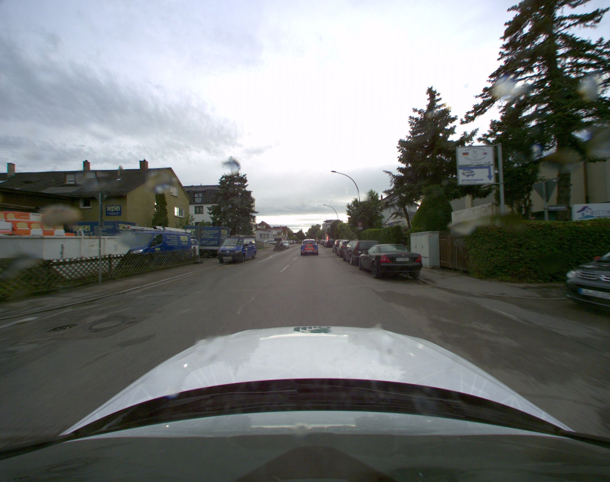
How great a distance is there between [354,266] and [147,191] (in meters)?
25.1

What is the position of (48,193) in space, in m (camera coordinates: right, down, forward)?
(-25.99, -4.55, 22.75)

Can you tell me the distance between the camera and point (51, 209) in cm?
2024

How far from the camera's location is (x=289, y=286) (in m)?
7.18

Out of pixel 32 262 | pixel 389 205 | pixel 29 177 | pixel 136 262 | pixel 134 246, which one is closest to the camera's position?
pixel 32 262

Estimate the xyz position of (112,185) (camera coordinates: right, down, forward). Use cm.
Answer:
(-2048, -553, 2373)

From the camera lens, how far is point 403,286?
22.6 ft

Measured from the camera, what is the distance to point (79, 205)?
22124 millimetres

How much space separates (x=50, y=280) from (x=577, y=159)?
2269 centimetres

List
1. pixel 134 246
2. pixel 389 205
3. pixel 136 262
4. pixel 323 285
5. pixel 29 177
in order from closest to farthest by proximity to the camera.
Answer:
pixel 323 285, pixel 136 262, pixel 134 246, pixel 389 205, pixel 29 177

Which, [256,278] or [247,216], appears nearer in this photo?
[256,278]

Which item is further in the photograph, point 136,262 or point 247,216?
point 247,216

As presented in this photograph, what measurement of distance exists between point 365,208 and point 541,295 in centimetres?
2253

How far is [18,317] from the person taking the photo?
5533 mm

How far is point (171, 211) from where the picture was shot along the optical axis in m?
29.4

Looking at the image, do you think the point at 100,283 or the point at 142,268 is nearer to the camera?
the point at 100,283

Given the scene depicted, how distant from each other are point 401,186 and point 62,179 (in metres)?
36.5

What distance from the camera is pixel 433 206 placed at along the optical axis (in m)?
12.4

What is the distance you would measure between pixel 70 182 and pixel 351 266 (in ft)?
104

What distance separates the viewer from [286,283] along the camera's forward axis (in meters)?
7.88

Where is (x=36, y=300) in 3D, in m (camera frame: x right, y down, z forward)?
(-8.19, 1.80, 6.85)

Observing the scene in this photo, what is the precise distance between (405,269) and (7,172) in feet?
149

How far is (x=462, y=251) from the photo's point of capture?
9.05m
